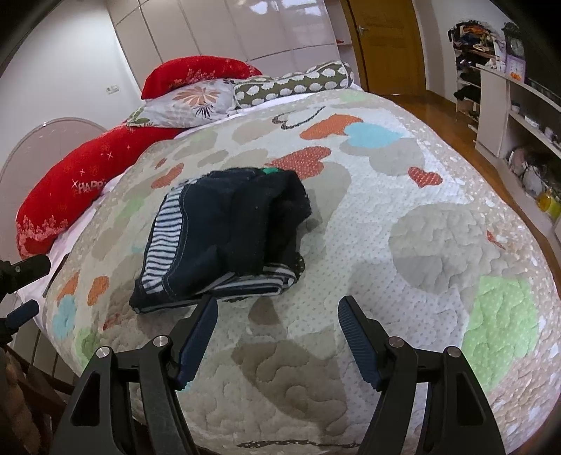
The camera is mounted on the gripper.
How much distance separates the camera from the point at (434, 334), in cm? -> 10.4 cm
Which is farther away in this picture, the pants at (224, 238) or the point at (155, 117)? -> the point at (155, 117)
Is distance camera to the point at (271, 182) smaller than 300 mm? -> yes
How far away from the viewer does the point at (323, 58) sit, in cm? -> 143.4 cm
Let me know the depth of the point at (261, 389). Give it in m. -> 0.116 m
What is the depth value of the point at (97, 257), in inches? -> 11.7 in
